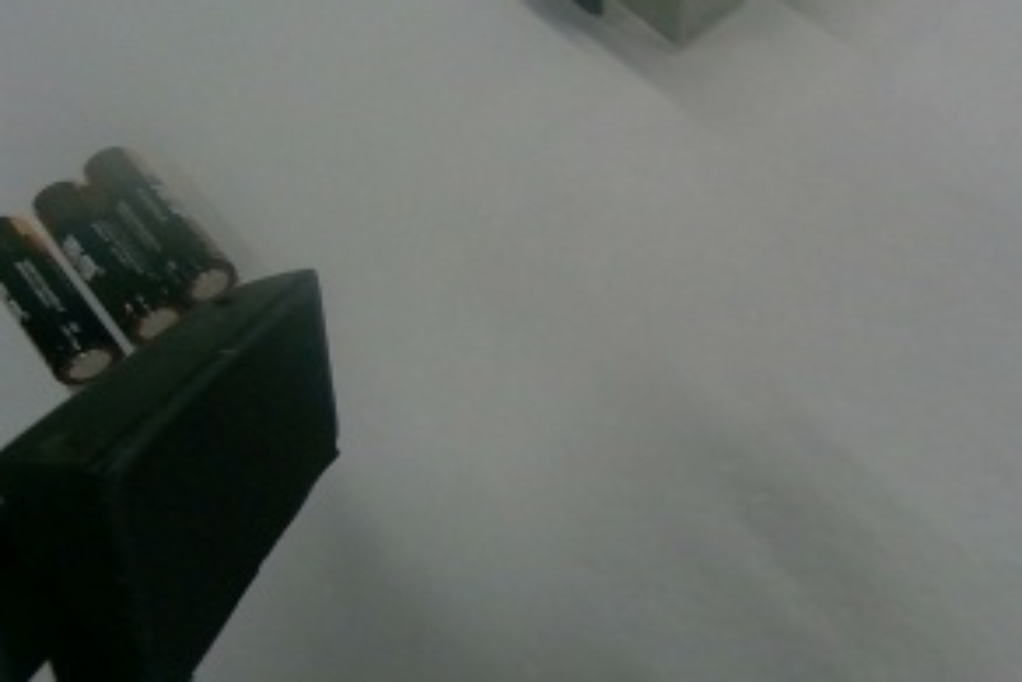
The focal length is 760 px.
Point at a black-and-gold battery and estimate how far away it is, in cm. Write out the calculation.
Pixel: (106, 257)
Edge pixels: (80, 279), (130, 240)
Apparent size = sqrt((130 - 80)^2 + (279 - 240)^2) = 63 px
Real size ≈ 1.4 cm
Depth = focal length * real size / apparent size = 760 * 1.4 / 63 = 16.9 cm
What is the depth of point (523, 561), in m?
0.16
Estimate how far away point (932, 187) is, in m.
0.19
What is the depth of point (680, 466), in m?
0.17
